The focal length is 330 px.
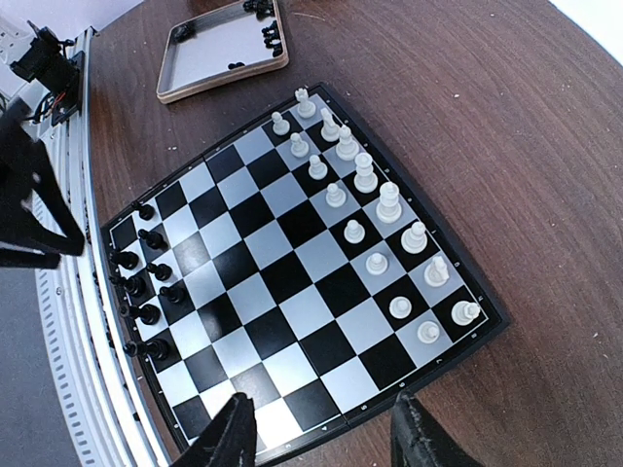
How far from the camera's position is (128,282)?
27.0cm

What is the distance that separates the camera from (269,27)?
1.219ft

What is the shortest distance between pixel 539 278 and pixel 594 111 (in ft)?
0.731

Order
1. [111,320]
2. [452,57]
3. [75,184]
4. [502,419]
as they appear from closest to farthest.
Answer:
[502,419] → [111,320] → [452,57] → [75,184]

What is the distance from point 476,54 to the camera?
1.031ft

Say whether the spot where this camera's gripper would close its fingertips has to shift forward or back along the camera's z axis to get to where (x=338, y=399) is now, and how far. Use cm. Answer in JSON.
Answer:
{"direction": "forward", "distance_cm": 12.5}

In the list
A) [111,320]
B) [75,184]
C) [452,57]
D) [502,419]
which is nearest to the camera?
[502,419]

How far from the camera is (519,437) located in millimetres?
193

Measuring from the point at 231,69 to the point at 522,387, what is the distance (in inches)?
16.81

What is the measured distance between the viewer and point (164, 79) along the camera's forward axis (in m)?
0.372

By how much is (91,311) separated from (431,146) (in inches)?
15.26

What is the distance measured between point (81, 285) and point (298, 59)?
14.23 inches

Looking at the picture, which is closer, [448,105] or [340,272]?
[340,272]

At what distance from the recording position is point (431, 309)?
0.226 meters

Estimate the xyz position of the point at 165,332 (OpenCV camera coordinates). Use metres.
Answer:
(-0.129, 0.087, 0.255)

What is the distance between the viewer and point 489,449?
0.196 metres

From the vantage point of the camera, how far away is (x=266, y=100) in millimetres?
337

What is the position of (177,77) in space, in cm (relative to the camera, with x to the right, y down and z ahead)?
(-18.6, -20.5, 38.3)

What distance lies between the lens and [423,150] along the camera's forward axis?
28.6 centimetres

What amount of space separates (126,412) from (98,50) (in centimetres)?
61.8

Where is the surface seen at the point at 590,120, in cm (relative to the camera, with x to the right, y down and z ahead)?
(30.4, -12.3, 26.5)

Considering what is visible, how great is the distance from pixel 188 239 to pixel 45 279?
23.7cm

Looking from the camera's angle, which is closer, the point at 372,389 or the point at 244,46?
the point at 372,389

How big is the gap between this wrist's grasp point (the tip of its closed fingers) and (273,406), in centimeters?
15.5

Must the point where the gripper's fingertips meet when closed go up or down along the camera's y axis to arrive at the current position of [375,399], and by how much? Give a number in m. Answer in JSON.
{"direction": "down", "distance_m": 0.065}

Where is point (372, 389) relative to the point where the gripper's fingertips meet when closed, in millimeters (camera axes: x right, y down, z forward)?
(38, 59, 123)

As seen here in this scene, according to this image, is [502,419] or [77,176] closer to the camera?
[502,419]
